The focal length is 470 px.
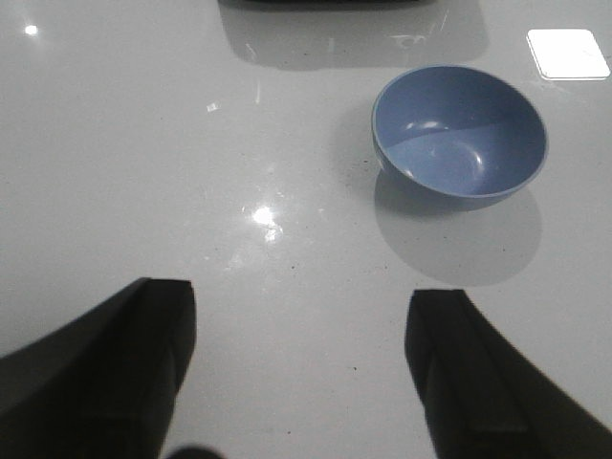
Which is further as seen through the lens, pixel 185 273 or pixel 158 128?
pixel 158 128

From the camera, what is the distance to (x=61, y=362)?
0.076m

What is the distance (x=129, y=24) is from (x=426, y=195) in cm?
37.9

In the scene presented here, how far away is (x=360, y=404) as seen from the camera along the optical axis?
0.309 m

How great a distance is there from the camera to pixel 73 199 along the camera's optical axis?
0.393 meters

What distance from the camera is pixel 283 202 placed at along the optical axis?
1.287 feet

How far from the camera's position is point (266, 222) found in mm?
382

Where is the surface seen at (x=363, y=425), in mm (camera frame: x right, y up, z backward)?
(37, -139, -303)

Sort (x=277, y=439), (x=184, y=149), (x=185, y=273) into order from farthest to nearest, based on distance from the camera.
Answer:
(x=184, y=149) > (x=185, y=273) > (x=277, y=439)

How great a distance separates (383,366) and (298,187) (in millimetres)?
160

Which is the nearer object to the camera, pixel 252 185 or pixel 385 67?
pixel 252 185

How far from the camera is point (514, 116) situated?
39.1 cm

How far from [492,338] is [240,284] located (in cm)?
27.7

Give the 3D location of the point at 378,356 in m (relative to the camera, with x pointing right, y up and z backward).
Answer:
(0.049, -0.103, -0.326)

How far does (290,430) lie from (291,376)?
3.3 cm

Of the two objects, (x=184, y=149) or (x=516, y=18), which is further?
(x=516, y=18)

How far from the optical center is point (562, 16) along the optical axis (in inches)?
20.79

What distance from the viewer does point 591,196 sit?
1.309 feet

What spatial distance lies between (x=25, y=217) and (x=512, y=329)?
1.264ft

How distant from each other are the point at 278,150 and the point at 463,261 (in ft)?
0.600

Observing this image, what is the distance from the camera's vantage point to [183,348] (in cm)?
10.3

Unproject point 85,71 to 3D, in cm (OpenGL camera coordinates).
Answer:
(-22.2, 13.8, -47.4)

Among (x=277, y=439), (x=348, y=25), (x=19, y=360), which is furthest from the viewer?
(x=348, y=25)
